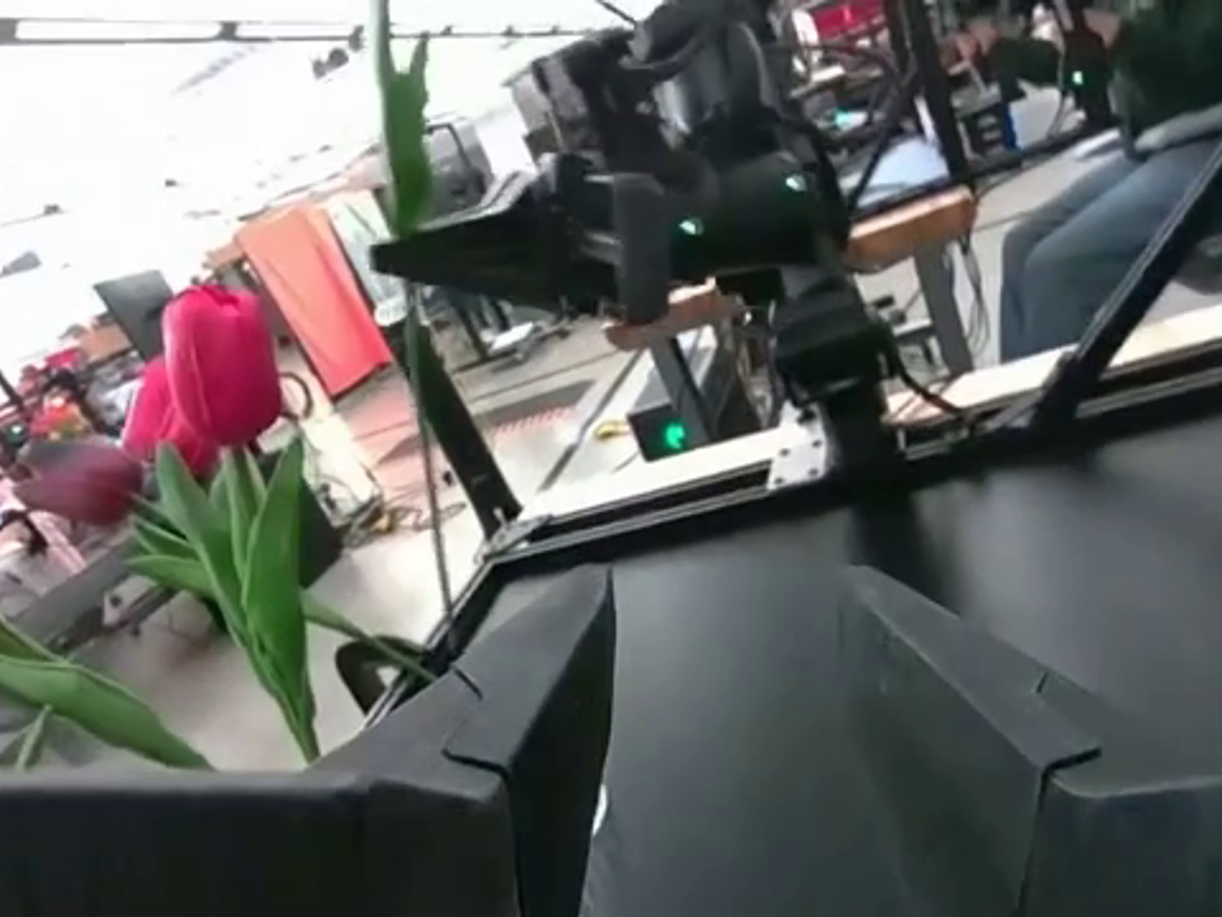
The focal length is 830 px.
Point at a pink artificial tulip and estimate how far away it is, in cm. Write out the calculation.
Pixel: (215, 332)
Edges: (209, 286), (235, 445)
Apparent size = √((235 - 209)² + (445 - 286)²) = 161 px
Actual size ≈ 4.6 cm
Depth = focal length · actual size / apparent size = 830 · 4.6 / 161 = 23.7 cm
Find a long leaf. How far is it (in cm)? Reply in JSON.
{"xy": [85, 709], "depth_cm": 23.8}
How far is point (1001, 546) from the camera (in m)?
0.529
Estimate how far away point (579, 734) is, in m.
0.077
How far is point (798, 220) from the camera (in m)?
0.406
